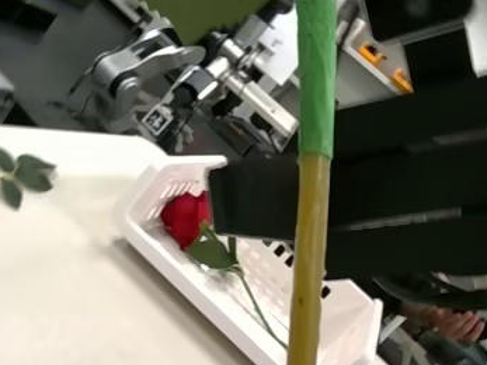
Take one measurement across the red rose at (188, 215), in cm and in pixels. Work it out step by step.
Physical span ≈ 5.7 cm
Endpoints: (172, 199), (200, 227)
Span in pixels = √((200 − 172)² + (227 − 199)²) = 40 px
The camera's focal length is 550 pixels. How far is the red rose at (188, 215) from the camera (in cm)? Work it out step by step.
Distance = focal length × physical span / span in pixels = 550 × 5.7 / 40 = 78.4 cm
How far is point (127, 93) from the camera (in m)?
2.209
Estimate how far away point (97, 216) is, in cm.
73.8
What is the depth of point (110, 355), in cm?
53.2
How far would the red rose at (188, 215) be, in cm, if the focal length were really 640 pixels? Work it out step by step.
Distance = focal length × physical span / span in pixels = 640 × 5.7 / 40 = 91.2 cm
